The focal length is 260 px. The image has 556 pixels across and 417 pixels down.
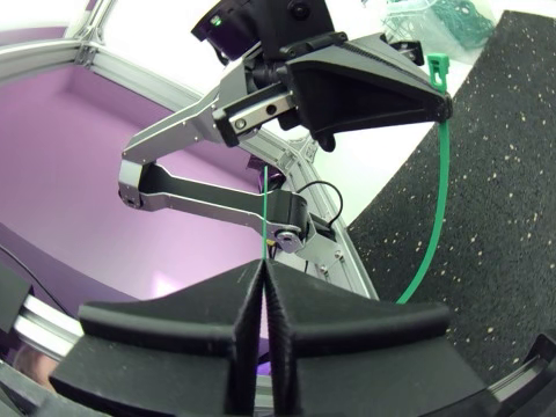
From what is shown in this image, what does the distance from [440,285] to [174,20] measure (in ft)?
2.662

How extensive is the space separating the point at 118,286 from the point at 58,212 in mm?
571

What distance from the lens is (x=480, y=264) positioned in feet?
0.795

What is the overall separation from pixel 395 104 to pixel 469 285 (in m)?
0.265

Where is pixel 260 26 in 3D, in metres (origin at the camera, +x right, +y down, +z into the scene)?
(-0.011, -0.127, 0.152)

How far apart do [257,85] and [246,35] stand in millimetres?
43

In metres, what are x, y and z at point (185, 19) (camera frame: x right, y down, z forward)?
(-0.242, -0.503, 0.536)

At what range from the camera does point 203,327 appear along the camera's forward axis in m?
0.040

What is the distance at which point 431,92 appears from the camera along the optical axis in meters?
0.082

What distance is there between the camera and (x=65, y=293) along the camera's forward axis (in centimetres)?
103.4

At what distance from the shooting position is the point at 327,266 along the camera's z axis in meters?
0.451

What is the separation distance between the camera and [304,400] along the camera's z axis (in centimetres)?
3.3

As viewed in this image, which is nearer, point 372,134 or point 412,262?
point 412,262

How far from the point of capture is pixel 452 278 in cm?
27.0

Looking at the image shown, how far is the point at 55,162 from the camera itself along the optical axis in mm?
1284

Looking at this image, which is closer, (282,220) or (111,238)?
(282,220)

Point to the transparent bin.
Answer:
[416,28]

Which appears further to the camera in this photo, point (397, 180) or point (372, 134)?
point (372, 134)
